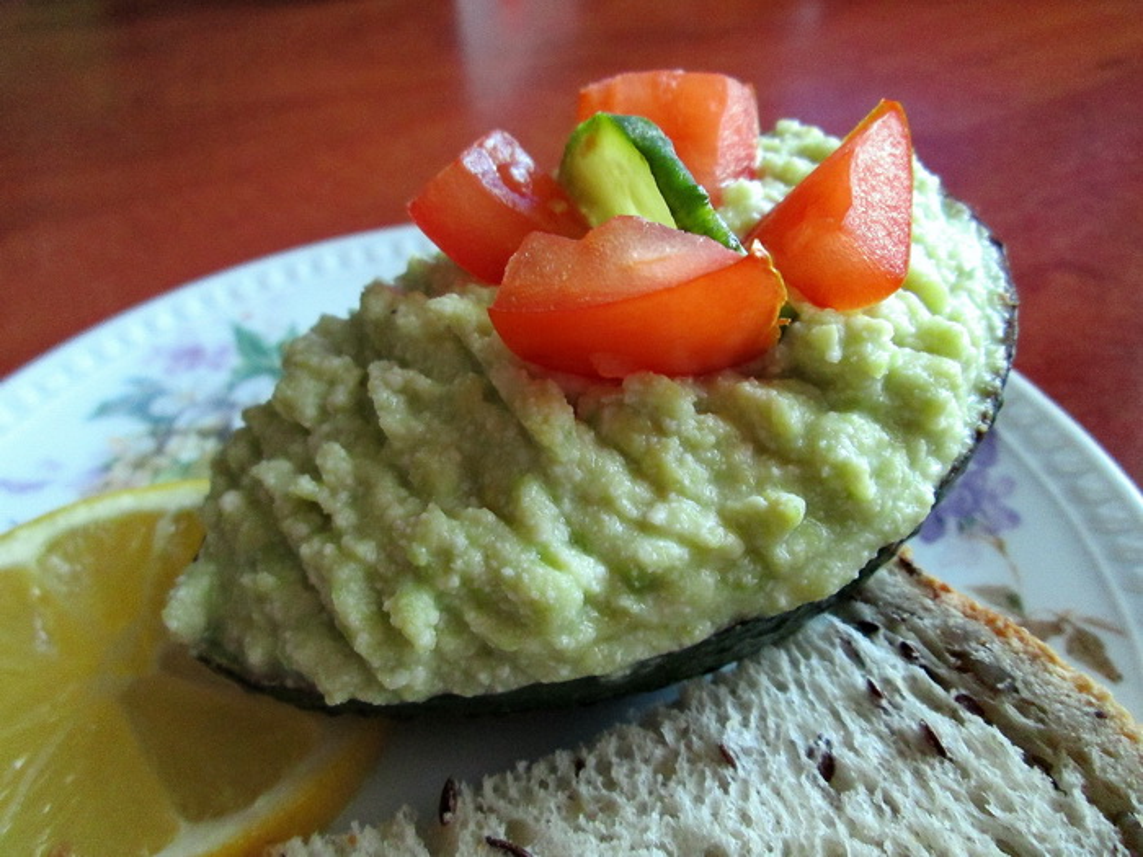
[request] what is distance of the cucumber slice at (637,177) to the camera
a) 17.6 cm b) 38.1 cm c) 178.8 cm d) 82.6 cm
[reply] a
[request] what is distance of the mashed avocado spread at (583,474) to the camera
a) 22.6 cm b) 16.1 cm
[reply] b
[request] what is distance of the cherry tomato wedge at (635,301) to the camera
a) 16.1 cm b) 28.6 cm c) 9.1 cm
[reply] a
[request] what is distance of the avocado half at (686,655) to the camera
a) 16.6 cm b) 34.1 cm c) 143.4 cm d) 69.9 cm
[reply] a
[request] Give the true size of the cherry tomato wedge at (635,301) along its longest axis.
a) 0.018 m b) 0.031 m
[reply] b
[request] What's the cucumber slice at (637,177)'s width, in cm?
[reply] 1.4 cm
